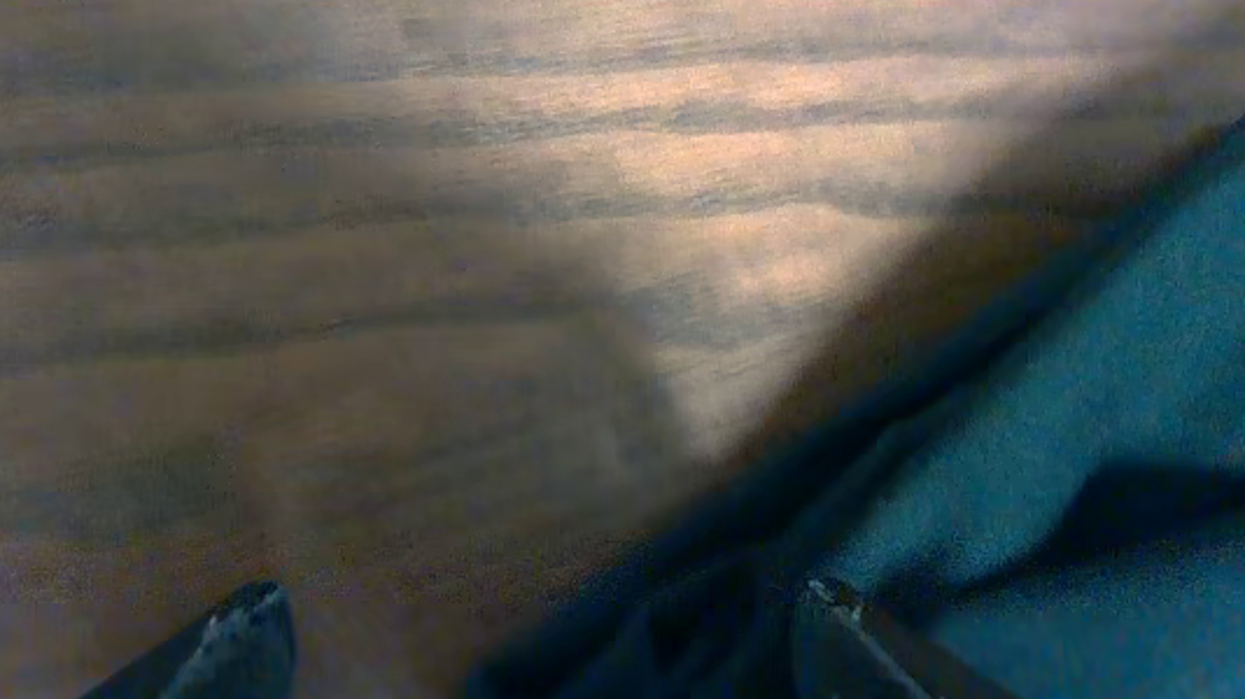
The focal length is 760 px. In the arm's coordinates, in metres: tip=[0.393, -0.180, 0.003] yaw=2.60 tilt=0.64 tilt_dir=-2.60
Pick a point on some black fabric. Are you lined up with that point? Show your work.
Black fabric: pixel (1040, 495)
Where the gripper would land if it went straight down: (506, 596)
Offset right in the image ≈ 0.091 m
Offset up in the image ≈ 0.014 m
Image right, in the arm's axes = (cos(yaw), sin(yaw)) = (cos(2.60), sin(2.60)) = (-0.857, 0.516)
Image up, in the arm's axes = (-sin(yaw), cos(yaw)) = (-0.516, -0.857)
Move = offset right × image right + offset up × image up = 0.091 × (-0.857, 0.516) + 0.014 × (-0.516, -0.857) = (-0.085, 0.035) m
Target = tip + move = (0.393, -0.180) + (-0.085, 0.035) = (0.308, -0.145) m
Length of the move = √((-0.085)² + 0.035²) = 0.092 m
Lined up (within 0.02 m)? 0.092 ≥ 0.02, so no
